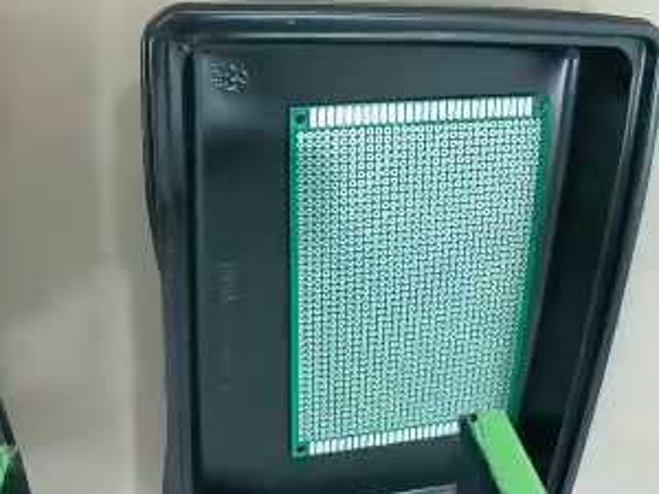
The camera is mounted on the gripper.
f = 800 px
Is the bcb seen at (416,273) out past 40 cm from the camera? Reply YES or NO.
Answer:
NO
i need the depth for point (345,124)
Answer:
Around 21.9 cm
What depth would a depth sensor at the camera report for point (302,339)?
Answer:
Around 24.5 cm
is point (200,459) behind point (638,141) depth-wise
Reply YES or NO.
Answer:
YES
